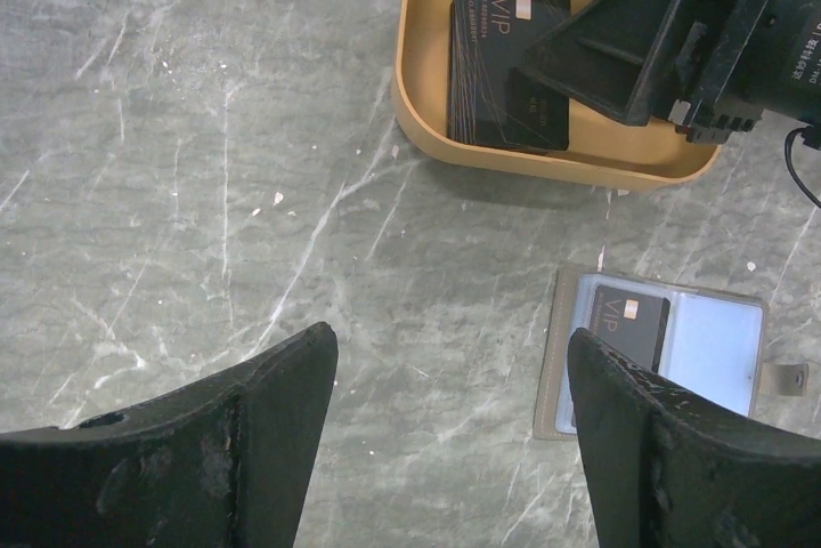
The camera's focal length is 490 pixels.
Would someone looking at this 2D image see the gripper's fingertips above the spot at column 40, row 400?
Yes

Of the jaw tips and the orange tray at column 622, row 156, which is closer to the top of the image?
The orange tray at column 622, row 156

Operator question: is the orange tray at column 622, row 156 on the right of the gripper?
Yes

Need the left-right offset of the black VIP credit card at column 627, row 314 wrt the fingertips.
Right: 10.0 centimetres

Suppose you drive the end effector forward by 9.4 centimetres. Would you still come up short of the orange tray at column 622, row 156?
Yes

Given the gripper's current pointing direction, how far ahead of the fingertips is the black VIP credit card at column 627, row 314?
Approx. 9.1 centimetres

